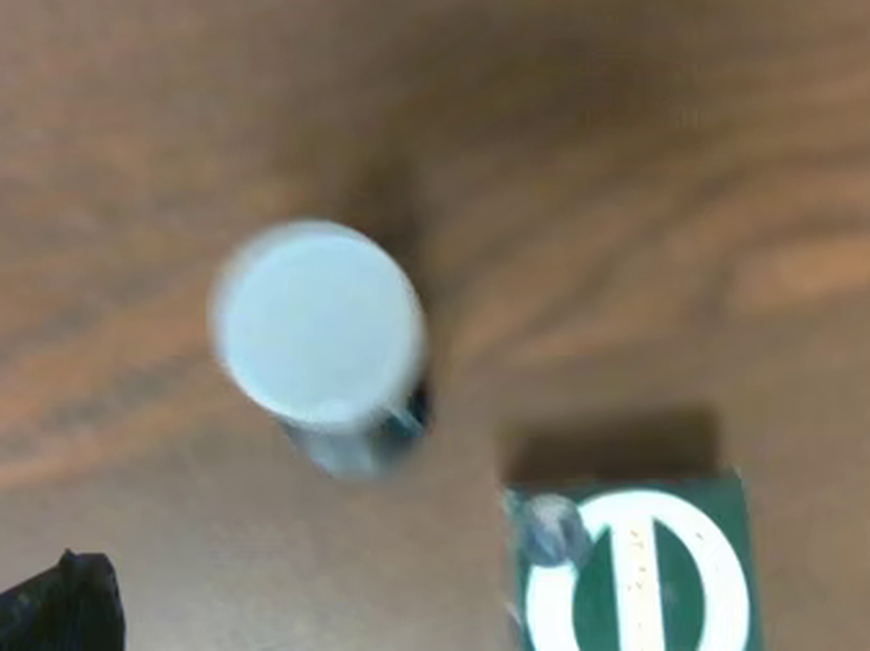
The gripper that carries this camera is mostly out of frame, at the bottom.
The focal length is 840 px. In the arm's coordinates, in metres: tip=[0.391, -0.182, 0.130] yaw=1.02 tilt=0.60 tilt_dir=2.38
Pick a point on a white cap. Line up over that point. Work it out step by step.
White cap: at (315, 307)
Going straight down, the gripper lands at: (458, 523)
Error right in the image ≈ -0.029 m
Error up in the image ≈ 0.041 m
Image right, in the arm's axes = (cos(yaw), sin(yaw)) = (cos(1.02), sin(1.02)) = (0.523, 0.852)
Image up, in the arm's axes = (-sin(yaw), cos(yaw)) = (-0.852, 0.523)
Move = error right × image right + error up × image up = -0.029 × (0.523, 0.852) + 0.041 × (-0.852, 0.523) = (-0.050, -0.003) m
New position = tip + move = (0.391, -0.182) + (-0.050, -0.003) = (0.341, -0.185) m
Distance to move = √((-0.050)² + (-0.003)²) = 0.050 m
Already lined up (within 0.02 m)? 0.050 ≥ 0.02, so no
